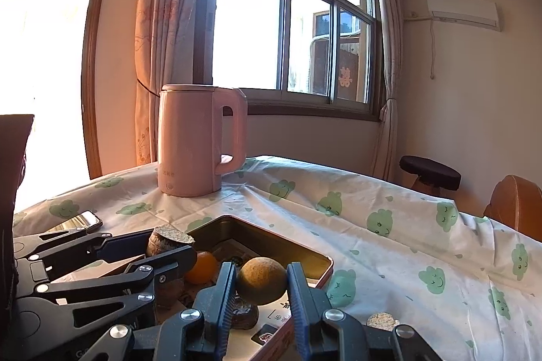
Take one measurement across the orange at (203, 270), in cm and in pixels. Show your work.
True size ≈ 3.8 cm
Edge pixels: (196, 285), (212, 253)
Size in the image = √((212 - 196)² + (285 - 253)²) = 36 px
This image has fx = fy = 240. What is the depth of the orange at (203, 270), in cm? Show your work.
Distance from the camera = focal length × true size / size in the image = 240 × 3.8 / 36 = 25.3 cm
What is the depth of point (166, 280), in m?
0.133
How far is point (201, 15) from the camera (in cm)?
87.1
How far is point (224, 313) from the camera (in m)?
0.082
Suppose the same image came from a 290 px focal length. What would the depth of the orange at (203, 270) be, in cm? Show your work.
Distance from the camera = focal length × true size / size in the image = 290 × 3.8 / 36 = 30.6 cm
